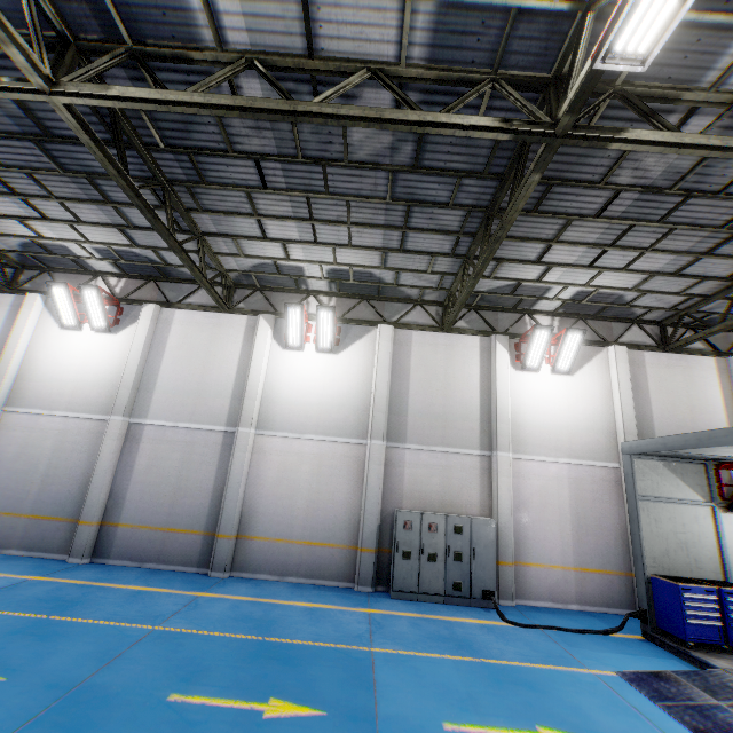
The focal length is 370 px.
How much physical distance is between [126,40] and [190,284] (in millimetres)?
8089

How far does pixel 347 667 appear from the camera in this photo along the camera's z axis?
602cm

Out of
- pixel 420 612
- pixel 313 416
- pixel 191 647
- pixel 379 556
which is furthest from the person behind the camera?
pixel 313 416

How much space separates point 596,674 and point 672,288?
33.6 ft

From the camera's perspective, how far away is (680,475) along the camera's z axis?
31.1ft

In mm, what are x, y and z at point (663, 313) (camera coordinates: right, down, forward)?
(10016, -1795, 12352)

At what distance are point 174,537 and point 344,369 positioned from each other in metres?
7.03

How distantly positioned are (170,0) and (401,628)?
11645 millimetres

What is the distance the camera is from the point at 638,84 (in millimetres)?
5668

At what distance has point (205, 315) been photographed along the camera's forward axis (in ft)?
41.6

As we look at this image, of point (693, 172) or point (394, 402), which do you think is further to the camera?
point (394, 402)

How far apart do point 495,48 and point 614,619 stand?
1312 cm

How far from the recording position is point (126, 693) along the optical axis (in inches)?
190

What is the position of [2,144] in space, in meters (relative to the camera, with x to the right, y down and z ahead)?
(-7.92, -4.83, 7.98)

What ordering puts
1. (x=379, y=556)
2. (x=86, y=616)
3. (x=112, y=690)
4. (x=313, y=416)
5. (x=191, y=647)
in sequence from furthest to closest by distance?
(x=313, y=416) → (x=379, y=556) → (x=86, y=616) → (x=191, y=647) → (x=112, y=690)

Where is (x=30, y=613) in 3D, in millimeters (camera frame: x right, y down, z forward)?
(-6309, 4633, 6879)

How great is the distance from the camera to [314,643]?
22.2 feet

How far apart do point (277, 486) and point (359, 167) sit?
29.1 feet

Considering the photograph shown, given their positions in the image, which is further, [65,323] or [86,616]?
[65,323]

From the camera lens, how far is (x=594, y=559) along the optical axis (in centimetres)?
1063

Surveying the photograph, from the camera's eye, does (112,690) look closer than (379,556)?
Yes

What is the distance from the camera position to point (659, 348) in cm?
1257

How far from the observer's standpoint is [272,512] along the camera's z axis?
35.7 ft
